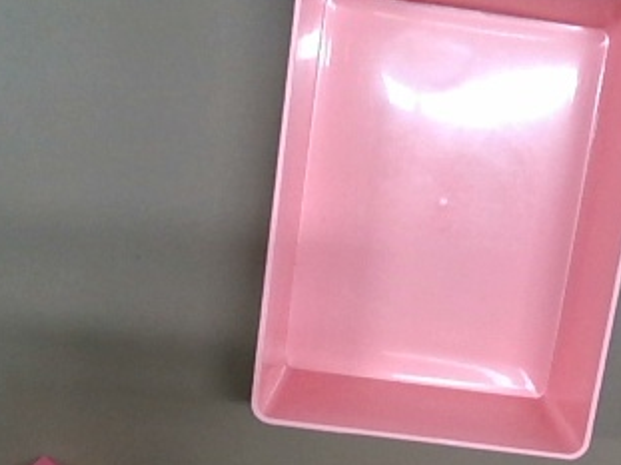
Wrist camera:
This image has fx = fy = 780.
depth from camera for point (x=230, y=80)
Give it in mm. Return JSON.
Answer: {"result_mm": 612}
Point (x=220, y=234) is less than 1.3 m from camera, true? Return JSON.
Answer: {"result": true}
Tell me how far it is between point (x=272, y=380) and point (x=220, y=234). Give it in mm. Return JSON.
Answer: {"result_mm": 126}
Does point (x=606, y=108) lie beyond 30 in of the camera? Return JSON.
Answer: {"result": false}
